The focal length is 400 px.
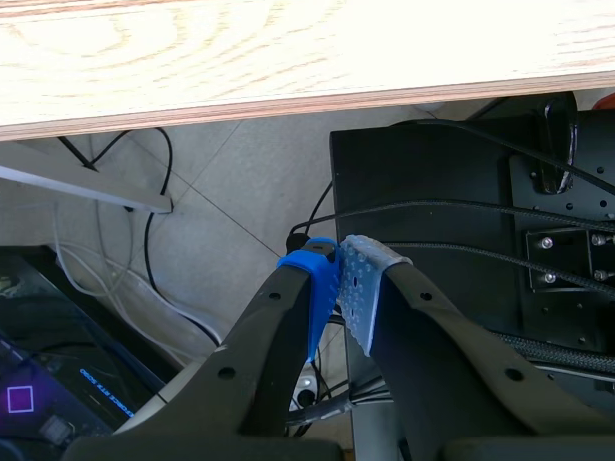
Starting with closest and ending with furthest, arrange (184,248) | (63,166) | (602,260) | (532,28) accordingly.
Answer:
1. (532,28)
2. (602,260)
3. (63,166)
4. (184,248)

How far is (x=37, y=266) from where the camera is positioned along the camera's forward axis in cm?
76.4

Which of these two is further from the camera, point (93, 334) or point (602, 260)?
point (93, 334)

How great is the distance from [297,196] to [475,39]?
728 mm

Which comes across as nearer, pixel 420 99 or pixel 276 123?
pixel 420 99

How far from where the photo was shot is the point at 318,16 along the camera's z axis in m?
0.135

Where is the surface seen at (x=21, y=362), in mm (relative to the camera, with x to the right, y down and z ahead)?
(-467, 216, 631)

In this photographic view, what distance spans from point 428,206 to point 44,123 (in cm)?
30.8

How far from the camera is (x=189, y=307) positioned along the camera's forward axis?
0.859m

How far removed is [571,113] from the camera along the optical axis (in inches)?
12.58

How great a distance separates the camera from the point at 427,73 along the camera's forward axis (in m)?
0.134

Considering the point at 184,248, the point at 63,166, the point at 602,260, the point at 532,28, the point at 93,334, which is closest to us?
the point at 532,28

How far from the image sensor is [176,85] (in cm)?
13.6

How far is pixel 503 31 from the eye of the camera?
13.4 cm

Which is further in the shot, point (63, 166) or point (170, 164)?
point (170, 164)

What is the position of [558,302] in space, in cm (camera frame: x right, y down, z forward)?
(22.6, 6.5, 34.9)

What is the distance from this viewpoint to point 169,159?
2.842 feet

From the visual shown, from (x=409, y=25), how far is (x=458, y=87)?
1.07 inches

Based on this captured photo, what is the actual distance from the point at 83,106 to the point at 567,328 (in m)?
0.399

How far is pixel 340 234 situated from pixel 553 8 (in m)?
0.258

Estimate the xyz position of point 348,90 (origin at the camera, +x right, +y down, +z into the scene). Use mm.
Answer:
(14, -48, 135)

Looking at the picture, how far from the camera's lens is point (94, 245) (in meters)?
0.865
